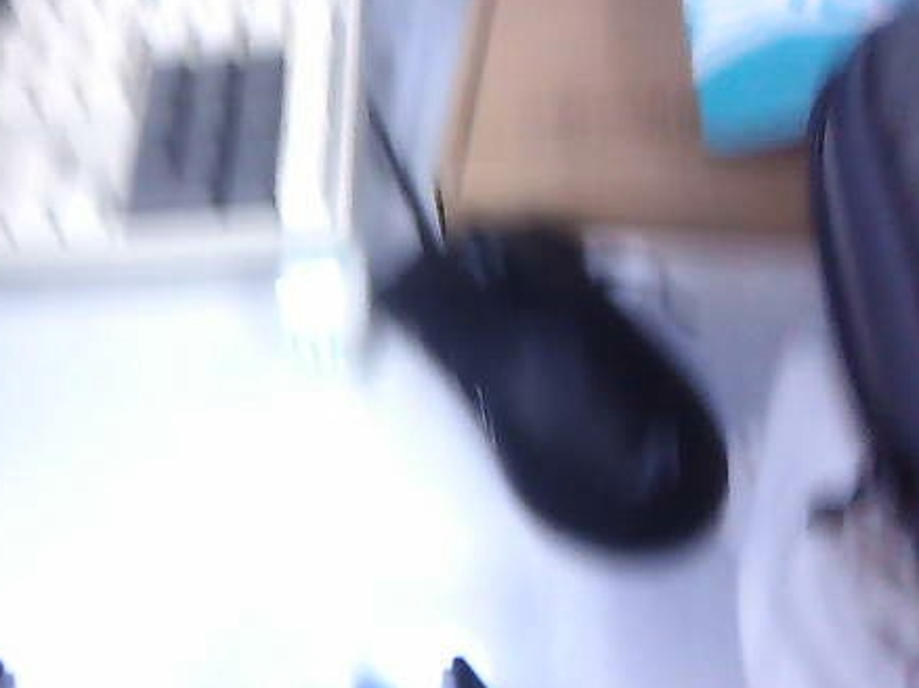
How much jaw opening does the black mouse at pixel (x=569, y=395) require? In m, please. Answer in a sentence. A grasp on the black mouse at pixel (x=569, y=395) requires a jaw opening of about 0.055 meters.
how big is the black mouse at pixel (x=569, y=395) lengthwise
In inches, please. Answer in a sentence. The maximum extent of the black mouse at pixel (x=569, y=395) is roughly 4.4 inches.
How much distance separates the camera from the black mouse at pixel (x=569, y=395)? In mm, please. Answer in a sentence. Relative to the camera, the black mouse at pixel (x=569, y=395) sits at a depth of 266 millimeters.
